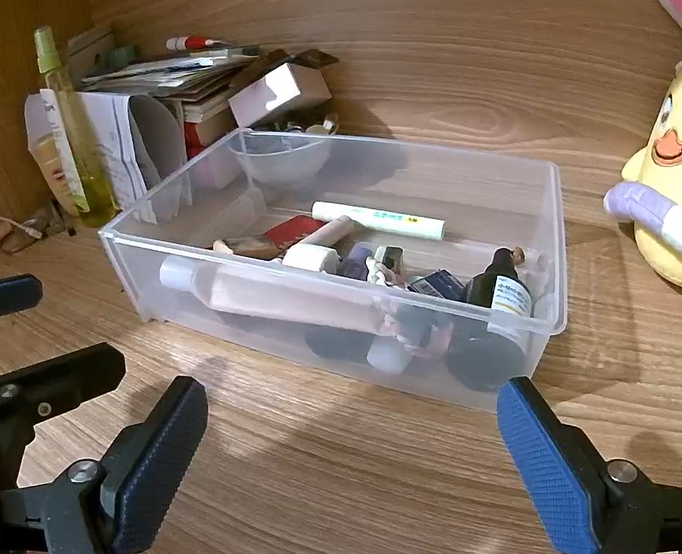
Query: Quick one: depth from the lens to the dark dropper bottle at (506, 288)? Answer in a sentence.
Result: Its depth is about 0.217 m.
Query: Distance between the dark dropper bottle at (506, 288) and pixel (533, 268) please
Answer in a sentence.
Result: I get 0.082 m.
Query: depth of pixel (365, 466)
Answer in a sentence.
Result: That's 0.193 m.
